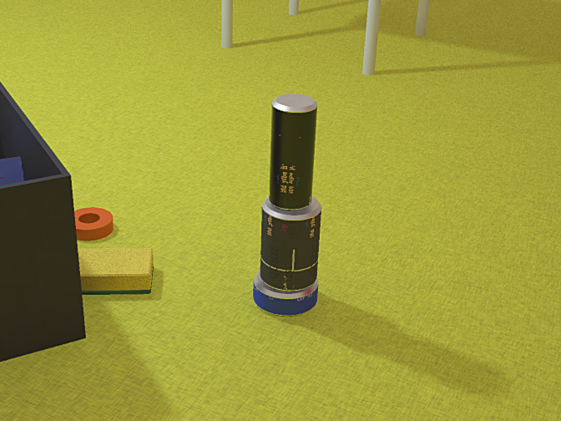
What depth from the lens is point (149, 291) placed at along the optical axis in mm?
1091

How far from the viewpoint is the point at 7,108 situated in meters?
1.107

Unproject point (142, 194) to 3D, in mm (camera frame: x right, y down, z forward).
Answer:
(-226, -27, 1347)

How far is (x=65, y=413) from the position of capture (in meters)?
0.888

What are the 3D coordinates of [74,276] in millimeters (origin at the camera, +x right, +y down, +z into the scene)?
(-239, 76, 958)

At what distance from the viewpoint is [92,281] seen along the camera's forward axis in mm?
1076

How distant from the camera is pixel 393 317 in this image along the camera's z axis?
1.067m

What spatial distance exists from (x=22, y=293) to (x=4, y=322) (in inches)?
1.60

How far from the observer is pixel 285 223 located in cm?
99.8

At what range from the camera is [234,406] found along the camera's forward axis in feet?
2.977

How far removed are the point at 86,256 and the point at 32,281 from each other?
181 millimetres

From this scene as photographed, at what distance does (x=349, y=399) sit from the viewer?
0.925 meters

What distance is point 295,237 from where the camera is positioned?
1006 millimetres

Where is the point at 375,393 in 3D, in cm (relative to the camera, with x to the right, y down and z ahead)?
(10.7, 20.7, 93.5)
